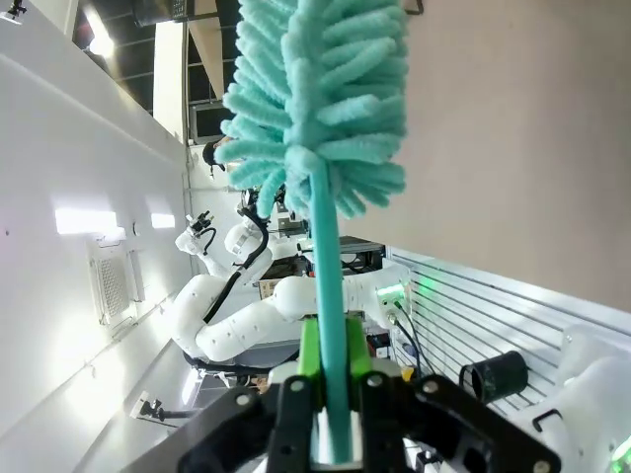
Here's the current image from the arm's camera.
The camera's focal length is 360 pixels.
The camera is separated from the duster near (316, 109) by 0.13 m.
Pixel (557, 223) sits 0.27 m from the camera.
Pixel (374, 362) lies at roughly 0.12 m from the camera.
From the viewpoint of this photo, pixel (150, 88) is 5.25 m away.
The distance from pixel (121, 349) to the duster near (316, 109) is 3.33 m.
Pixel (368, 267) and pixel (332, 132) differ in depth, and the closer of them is pixel (332, 132).
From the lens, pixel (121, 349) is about 2.76 m away.
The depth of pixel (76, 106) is 2.32 m.
